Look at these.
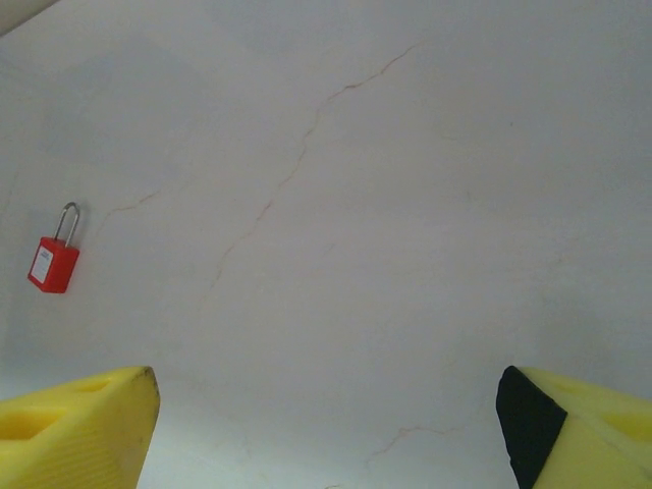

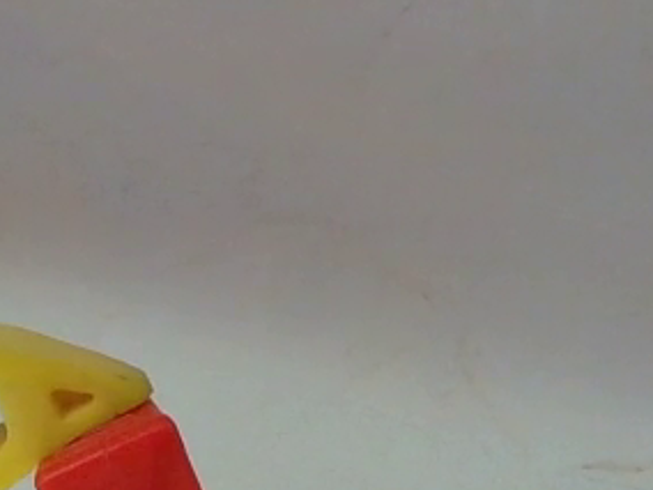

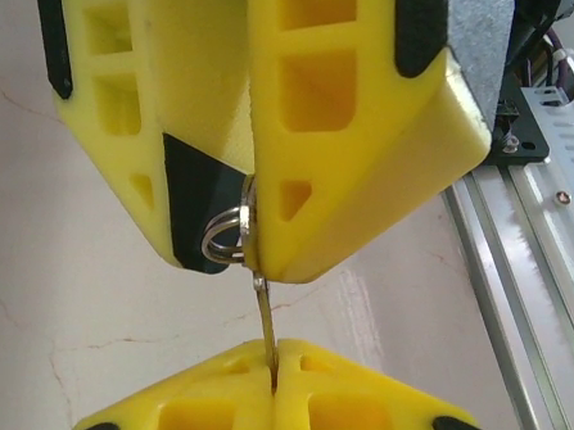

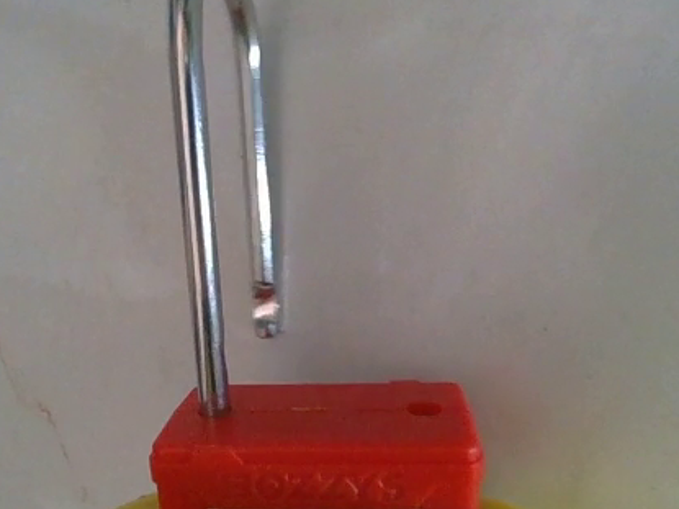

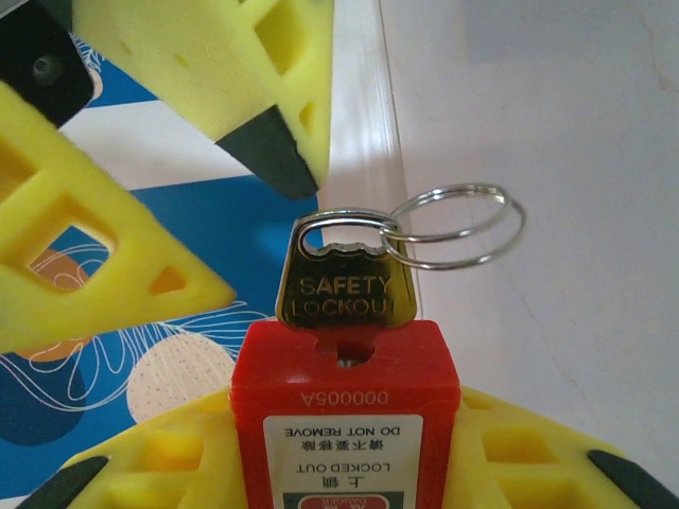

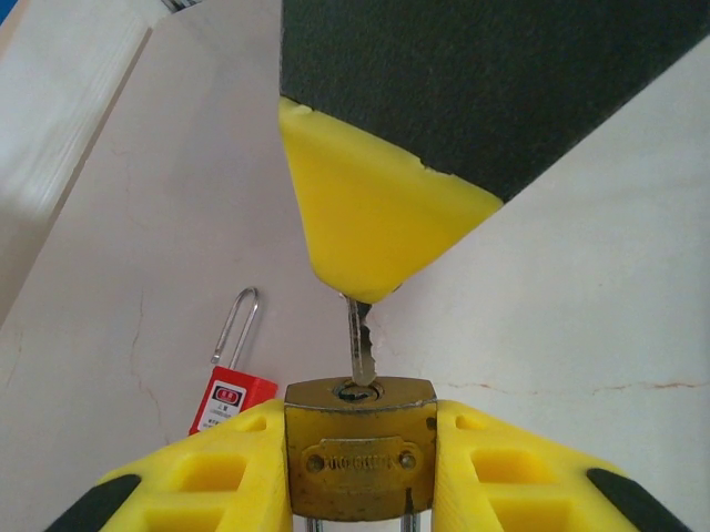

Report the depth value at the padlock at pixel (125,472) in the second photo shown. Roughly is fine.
around 12 centimetres
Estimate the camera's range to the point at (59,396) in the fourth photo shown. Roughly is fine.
around 13 centimetres
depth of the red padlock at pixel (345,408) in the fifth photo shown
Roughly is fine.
around 7 centimetres
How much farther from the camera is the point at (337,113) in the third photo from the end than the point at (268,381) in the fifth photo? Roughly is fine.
3 centimetres
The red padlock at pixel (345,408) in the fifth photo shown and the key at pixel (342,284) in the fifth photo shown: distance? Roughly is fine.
around 2 centimetres
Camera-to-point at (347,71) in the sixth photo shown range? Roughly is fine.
around 6 centimetres
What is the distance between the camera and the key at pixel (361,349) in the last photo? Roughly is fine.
around 9 centimetres
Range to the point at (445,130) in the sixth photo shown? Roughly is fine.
around 6 centimetres
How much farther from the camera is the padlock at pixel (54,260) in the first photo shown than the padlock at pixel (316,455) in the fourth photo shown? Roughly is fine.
31 centimetres
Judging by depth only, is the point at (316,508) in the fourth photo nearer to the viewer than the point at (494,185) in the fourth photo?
yes
